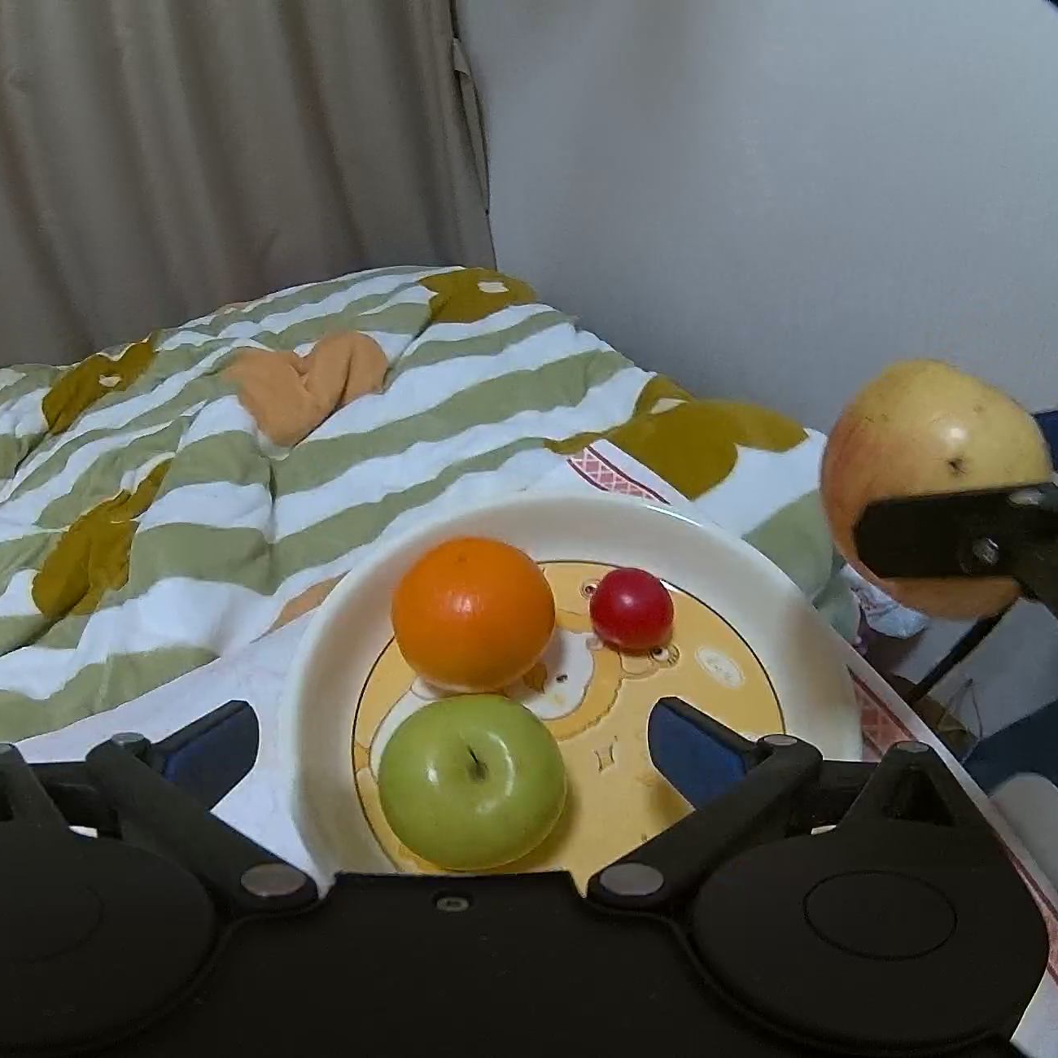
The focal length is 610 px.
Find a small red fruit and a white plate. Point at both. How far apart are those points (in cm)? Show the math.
Small red fruit: pixel (630, 608), depth ≈ 22.1 cm
White plate: pixel (706, 563), depth ≈ 23.9 cm
Difference in the image plane ≈ 4.3 cm
Depth difference = 23.9 − 22.1 = 1.8 cm
Distance = √(difference in the image plane² + depth difference²) = √(4.3² + 1.8²) = 4.7 cm
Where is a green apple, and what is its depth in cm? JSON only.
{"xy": [472, 769], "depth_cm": 15.6}
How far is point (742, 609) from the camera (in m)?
0.228
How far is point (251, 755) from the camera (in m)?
0.137
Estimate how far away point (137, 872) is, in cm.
5.7
